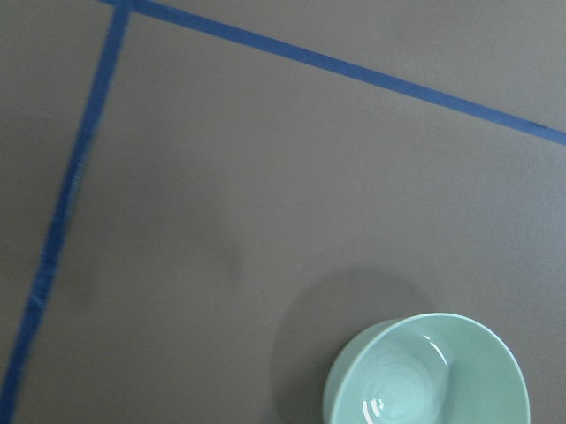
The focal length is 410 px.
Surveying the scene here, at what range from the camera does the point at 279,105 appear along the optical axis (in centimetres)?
24.2

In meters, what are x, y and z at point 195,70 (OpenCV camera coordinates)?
(-0.050, -0.082, 0.234)

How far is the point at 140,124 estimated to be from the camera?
0.733ft

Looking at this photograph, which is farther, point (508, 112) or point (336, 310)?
point (508, 112)

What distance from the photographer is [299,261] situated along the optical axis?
240 mm

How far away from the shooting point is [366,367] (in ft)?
0.801

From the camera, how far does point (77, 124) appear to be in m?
0.220

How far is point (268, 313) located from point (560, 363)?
8.25 inches

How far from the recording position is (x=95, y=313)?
0.215 m

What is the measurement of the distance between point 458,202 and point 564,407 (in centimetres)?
15.9

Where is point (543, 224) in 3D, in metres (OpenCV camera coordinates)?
(0.183, 0.007, 0.288)

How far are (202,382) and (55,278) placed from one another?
3.73 inches

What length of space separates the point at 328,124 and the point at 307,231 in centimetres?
6.6

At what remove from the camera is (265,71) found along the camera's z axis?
9.57 inches

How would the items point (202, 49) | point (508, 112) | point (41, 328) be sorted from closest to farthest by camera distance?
point (41, 328), point (202, 49), point (508, 112)

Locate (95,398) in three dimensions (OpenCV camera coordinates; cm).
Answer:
(-9.8, 9.6, 21.3)

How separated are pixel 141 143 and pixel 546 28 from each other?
11.80 inches

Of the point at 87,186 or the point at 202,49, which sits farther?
the point at 202,49

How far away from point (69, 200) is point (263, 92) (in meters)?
0.122

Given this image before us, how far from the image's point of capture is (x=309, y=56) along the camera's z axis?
0.253 m

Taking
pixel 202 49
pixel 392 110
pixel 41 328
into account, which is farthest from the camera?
pixel 392 110

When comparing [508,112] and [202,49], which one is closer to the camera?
[202,49]

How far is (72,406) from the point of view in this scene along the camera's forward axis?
210mm
